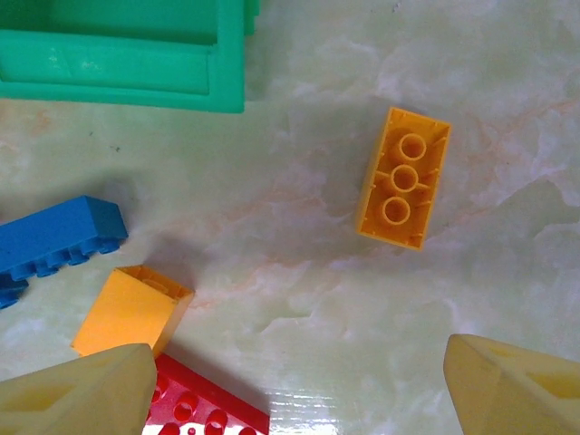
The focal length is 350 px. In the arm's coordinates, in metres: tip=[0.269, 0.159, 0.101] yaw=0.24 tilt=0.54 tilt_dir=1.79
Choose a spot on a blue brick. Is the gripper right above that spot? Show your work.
Blue brick: pixel (59, 240)
Where the gripper would land: (296, 307)
Offset right in the image ≈ -0.103 m
Offset up in the image ≈ 0.035 m
Image right, in the arm's axes = (cos(yaw), sin(yaw)) = (cos(0.24), sin(0.24)) = (0.971, 0.238)
Image up, in the arm's axes = (-sin(yaw), cos(yaw)) = (-0.238, 0.971)
Move = offset right × image right + offset up × image up = -0.103 × (0.971, 0.238) + 0.035 × (-0.238, 0.971) = (-0.108, 0.009) m
New position = tip + move = (0.269, 0.159) + (-0.108, 0.009) = (0.161, 0.168) m
Length of the move = √((-0.108)² + 0.009²) = 0.108 m
Lined up (within 0.02 m)? 0.108 ≥ 0.02, so no
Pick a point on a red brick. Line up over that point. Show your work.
Red brick: pixel (204, 408)
Where the gripper would land: (296, 307)
Offset right in the image ≈ -0.043 m
Offset up in the image ≈ -0.043 m
Image right, in the arm's axes = (cos(yaw), sin(yaw)) = (cos(0.24), sin(0.24)) = (0.971, 0.238)
Image up, in the arm's axes = (-sin(yaw), cos(yaw)) = (-0.238, 0.971)
Move = offset right × image right + offset up × image up = -0.043 × (0.971, 0.238) + (-0.043) × (-0.238, 0.971) = (-0.032, -0.052) m
New position = tip + move = (0.269, 0.159) + (-0.032, -0.052) = (0.237, 0.107) m
Length of the move = √((-0.032)² + (-0.052)²) = 0.061 m
Lined up before the move (within 0.02 m)? 0.061 ≥ 0.02, so no
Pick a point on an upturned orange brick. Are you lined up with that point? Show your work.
Upturned orange brick: pixel (405, 178)
Where the gripper would land: (296, 307)
Offset right in the image ≈ 0.055 m
Offset up in the image ≈ 0.063 m
Image right, in the arm's axes = (cos(yaw), sin(yaw)) = (cos(0.24), sin(0.24)) = (0.971, 0.238)
Image up, in the arm's axes = (-sin(yaw), cos(yaw)) = (-0.238, 0.971)
Move = offset right × image right + offset up × image up = 0.055 × (0.971, 0.238) + 0.063 × (-0.238, 0.971) = (0.038, 0.074) m
New position = tip + move = (0.269, 0.159) + (0.038, 0.074) = (0.307, 0.233) m
Length of the move = √(0.038² + 0.074²) = 0.083 m
Lined up (within 0.02 m)? 0.083 ≥ 0.02, so no
